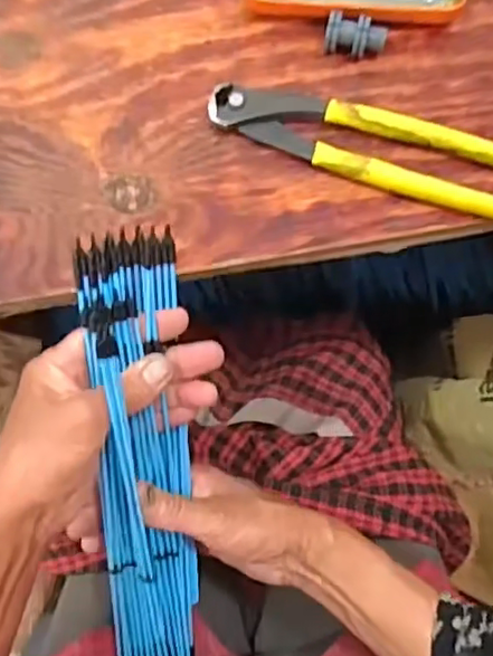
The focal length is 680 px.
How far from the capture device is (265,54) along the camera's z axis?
461 mm

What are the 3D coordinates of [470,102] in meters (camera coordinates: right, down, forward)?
(0.145, -0.146, 0.455)

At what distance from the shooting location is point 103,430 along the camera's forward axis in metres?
0.364

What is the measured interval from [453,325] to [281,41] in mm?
602

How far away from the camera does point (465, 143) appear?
1.389 feet

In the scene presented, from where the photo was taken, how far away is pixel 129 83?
0.457 m

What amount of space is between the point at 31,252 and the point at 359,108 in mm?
220

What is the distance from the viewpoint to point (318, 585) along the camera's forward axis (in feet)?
1.424

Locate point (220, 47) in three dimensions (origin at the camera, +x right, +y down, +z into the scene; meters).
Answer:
(-0.018, -0.188, 0.466)

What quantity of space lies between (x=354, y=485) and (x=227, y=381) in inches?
5.91

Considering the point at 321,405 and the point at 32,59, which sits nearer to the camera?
the point at 32,59

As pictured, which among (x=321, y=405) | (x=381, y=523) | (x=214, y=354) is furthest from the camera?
(x=321, y=405)

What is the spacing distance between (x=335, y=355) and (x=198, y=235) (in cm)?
24.4

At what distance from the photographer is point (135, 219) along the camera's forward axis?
0.425 meters

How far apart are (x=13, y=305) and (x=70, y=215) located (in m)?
0.067

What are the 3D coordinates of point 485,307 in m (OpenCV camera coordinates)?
(0.345, -0.028, 1.004)

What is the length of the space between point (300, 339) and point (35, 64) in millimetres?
327

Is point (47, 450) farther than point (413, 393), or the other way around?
point (413, 393)

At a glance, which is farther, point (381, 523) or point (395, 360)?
point (395, 360)

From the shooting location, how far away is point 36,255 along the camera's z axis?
417 mm

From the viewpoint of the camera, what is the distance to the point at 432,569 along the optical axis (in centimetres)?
54.5

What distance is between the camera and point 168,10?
1.568 ft

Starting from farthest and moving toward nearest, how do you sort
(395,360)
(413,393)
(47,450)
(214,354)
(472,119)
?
(395,360), (413,393), (472,119), (214,354), (47,450)
